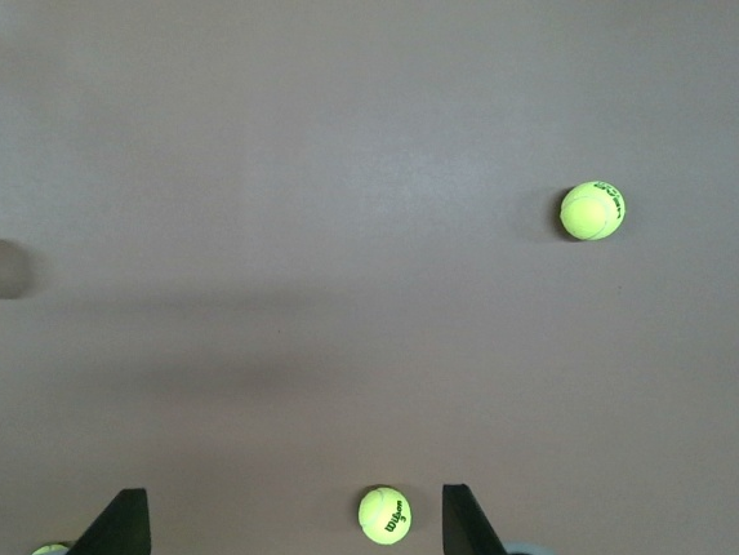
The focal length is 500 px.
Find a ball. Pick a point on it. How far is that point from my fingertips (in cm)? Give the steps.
Where the fingertips would meet: pixel (296, 493), depth ≈ 16.4 cm
Ball: pixel (593, 209), depth ≈ 55.1 cm
Ahead = object depth - fingertip depth = 55.1 - 16.4 = 38.7 cm
Right of the fingertips ≈ 30.5 cm
Down from the fingertips ≈ -17.3 cm
Distance = √(ahead² + right² + down²) = √(38.7² + 30.5² + (-17.3)²) = 52.2 cm
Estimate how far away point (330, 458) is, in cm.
67.2
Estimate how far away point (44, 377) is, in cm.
66.2
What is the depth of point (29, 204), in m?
0.621
